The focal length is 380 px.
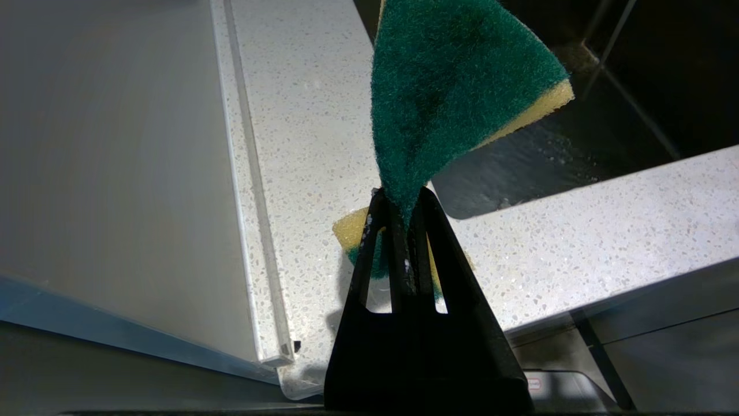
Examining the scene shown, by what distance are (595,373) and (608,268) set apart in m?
0.763

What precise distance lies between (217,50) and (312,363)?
319 mm

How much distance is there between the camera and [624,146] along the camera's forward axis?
2.164ft

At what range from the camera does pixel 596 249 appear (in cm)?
33.4

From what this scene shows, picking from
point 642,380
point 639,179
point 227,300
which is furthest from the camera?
point 642,380

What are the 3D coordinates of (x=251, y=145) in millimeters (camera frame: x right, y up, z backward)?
(-115, 67, -368)

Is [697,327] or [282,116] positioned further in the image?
[697,327]

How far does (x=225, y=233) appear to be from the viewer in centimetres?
26.5

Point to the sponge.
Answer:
(456, 86)

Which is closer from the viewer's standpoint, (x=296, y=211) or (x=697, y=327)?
(x=296, y=211)

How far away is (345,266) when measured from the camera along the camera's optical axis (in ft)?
1.102

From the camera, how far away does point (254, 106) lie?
0.417 metres

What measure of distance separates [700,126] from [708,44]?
0.117 metres

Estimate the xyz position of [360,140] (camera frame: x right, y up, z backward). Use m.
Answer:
(-0.010, 0.077, -0.397)

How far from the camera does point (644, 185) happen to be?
14.31 inches

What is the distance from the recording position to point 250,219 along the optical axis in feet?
1.026

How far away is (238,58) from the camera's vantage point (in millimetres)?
430

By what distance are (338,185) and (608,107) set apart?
60.8 centimetres
